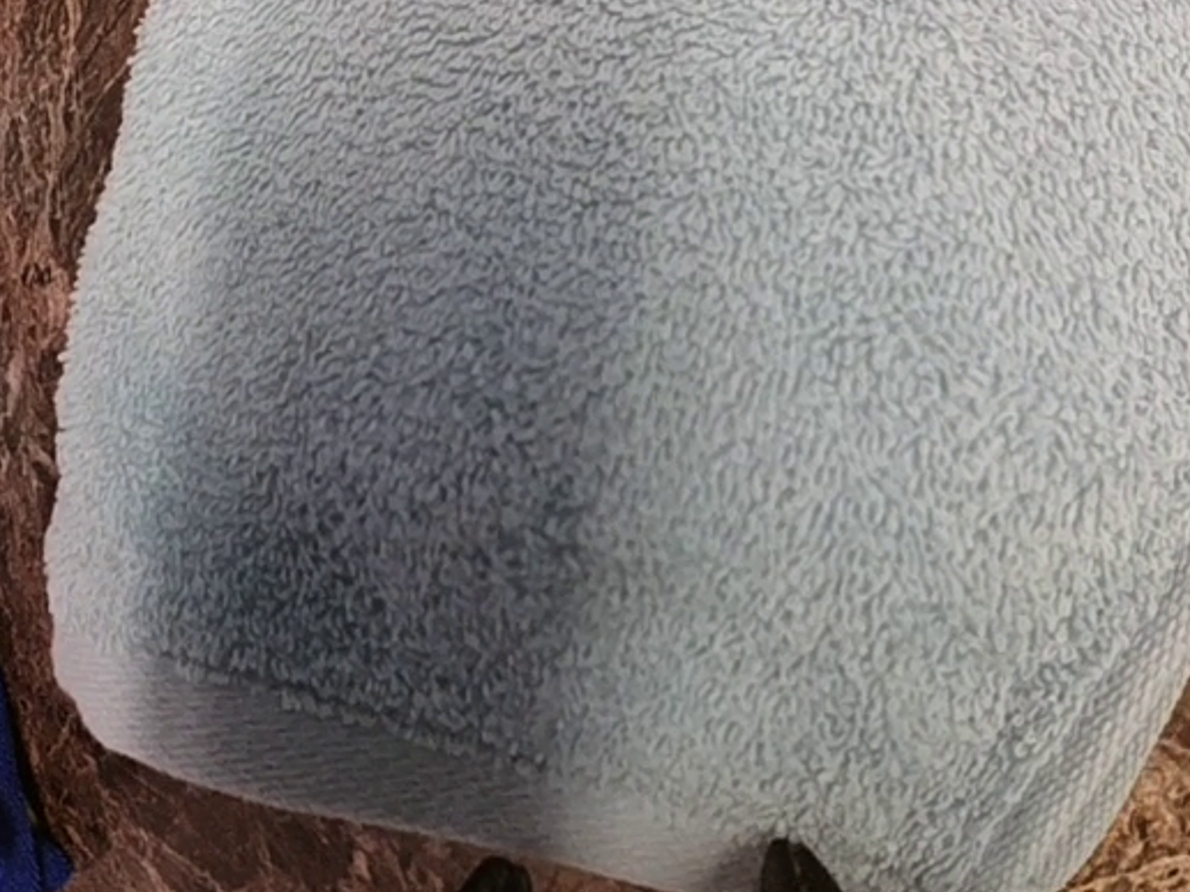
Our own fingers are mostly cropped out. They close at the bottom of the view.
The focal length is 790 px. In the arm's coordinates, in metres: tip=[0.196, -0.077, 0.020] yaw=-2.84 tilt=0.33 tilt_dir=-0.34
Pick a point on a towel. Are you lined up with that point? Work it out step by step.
Towel: pixel (690, 383)
Spot straight below the gripper: (665, 841)
Gap right in the image: about 0.003 m
Gap up in the image: about 0.063 m
Image right, in the arm's axes = (cos(yaw), sin(yaw)) = (cos(-2.84), sin(-2.84)) = (-0.955, -0.297)
Image up, in the arm's axes = (-sin(yaw), cos(yaw)) = (0.297, -0.955)
Move = gap right * image right + gap up * image up = 0.003 * (-0.955, -0.297) + 0.063 * (0.297, -0.955) = (0.016, -0.061) m
New position = tip + move = (0.196, -0.077) + (0.016, -0.061) = (0.212, -0.138) m
Distance to move = sqrt(0.016^2 + (-0.061)^2) = 0.063 m
Lined up (within 0.02 m)? 0.063 >= 0.02, so no
